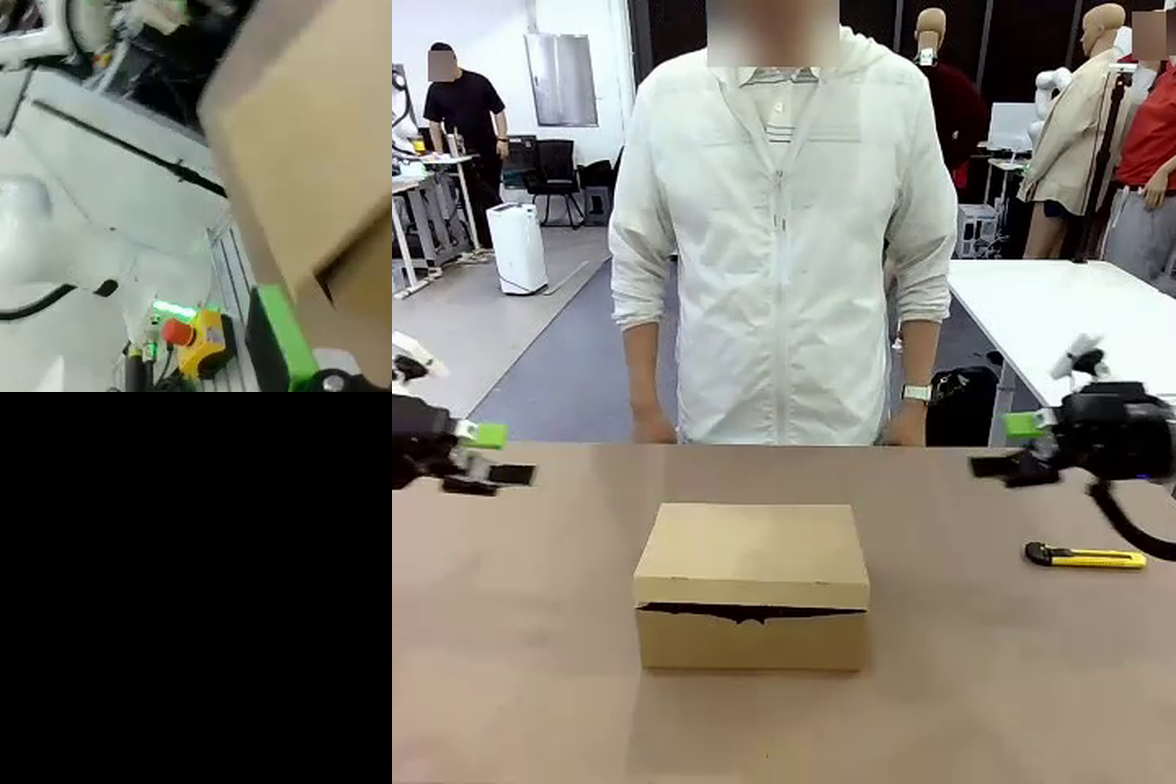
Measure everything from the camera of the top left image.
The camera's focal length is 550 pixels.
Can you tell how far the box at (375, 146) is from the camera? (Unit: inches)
14.1 inches

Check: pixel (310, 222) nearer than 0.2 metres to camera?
no

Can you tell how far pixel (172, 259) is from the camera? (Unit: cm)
93.8 centimetres

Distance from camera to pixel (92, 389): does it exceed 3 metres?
no

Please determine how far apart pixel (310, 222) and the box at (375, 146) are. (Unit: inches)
2.9 inches

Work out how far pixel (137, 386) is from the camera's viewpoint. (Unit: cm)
98.3 centimetres

